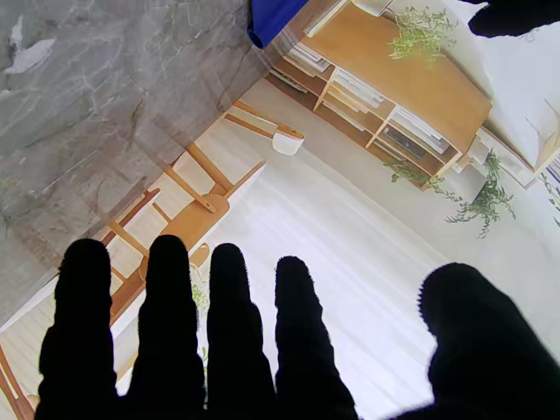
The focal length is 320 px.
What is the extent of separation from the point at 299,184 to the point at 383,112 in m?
0.204

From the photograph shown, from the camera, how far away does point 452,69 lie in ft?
2.095

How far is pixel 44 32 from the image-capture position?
0.452 feet

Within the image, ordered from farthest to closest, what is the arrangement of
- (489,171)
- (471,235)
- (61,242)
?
1. (489,171)
2. (471,235)
3. (61,242)

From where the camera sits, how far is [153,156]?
40.7 cm

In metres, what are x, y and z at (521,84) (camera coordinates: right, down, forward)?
(0.473, -0.247, 0.678)

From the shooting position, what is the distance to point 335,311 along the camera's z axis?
0.475 m

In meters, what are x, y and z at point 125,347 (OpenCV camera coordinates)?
(-0.223, 0.200, 0.437)

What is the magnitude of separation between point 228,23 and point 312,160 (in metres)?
0.282

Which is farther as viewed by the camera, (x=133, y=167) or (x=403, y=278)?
(x=403, y=278)

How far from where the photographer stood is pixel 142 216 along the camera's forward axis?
0.493 meters

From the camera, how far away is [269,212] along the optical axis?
0.509m

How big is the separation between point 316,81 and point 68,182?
462mm

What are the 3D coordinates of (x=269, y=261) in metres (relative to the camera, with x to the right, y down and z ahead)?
(-0.017, 0.078, 0.486)

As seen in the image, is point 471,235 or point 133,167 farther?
point 471,235

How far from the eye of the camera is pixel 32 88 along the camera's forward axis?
0.156m

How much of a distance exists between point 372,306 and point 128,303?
362 mm

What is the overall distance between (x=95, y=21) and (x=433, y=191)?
52.6 cm

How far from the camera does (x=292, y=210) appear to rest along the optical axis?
1.684ft

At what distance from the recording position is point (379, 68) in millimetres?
610

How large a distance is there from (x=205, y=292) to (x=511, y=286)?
0.472m

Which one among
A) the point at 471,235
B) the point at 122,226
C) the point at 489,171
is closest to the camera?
the point at 122,226

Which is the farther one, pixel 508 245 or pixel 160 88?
pixel 508 245
